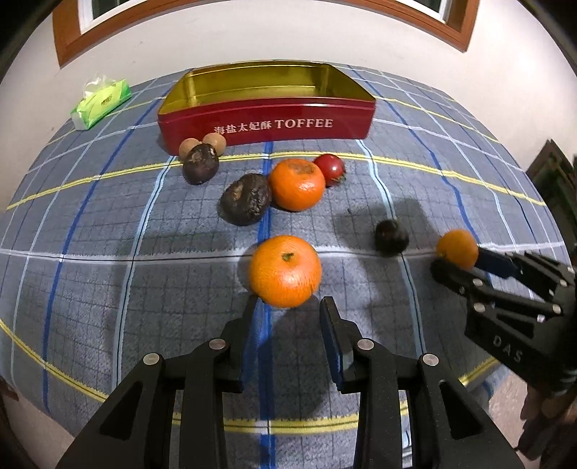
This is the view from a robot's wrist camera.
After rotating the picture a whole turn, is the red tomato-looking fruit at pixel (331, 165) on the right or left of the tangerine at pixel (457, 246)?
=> Left.
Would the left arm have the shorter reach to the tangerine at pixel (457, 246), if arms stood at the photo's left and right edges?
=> No.
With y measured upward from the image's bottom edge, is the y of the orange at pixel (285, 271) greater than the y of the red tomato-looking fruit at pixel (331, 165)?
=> No.
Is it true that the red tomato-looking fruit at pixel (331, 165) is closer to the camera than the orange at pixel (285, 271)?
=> No.
